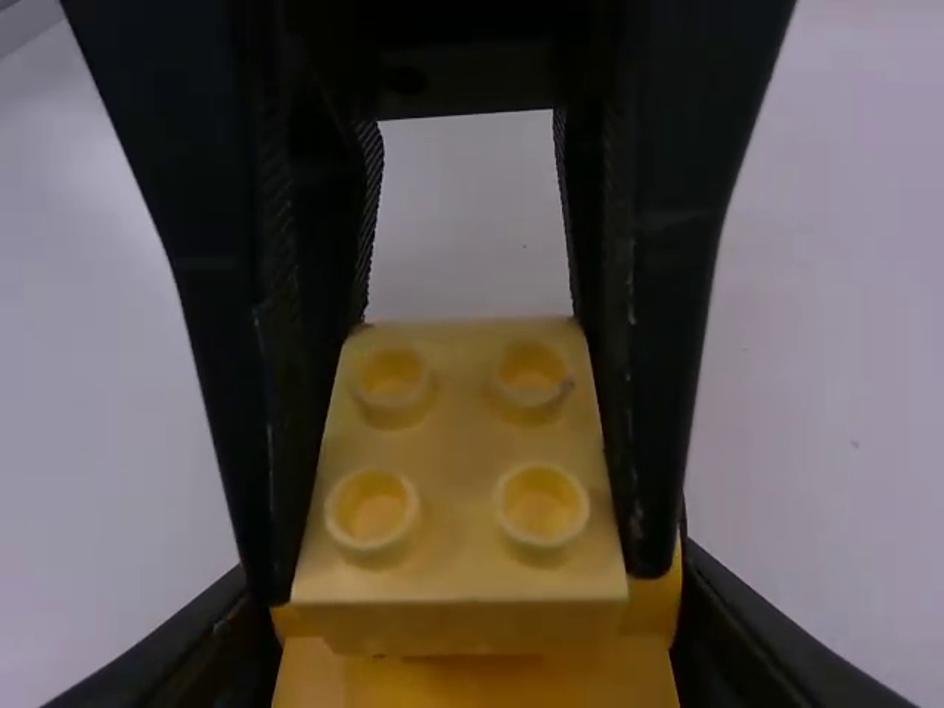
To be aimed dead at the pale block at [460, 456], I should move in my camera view up.
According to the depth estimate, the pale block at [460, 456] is 7.1 centimetres from the camera.
